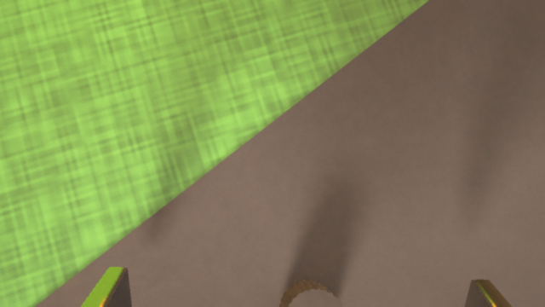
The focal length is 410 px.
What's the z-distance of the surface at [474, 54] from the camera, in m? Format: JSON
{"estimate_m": 0.152}
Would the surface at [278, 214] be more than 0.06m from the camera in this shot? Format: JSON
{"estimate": true}
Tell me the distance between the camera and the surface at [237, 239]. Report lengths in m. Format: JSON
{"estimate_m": 0.137}
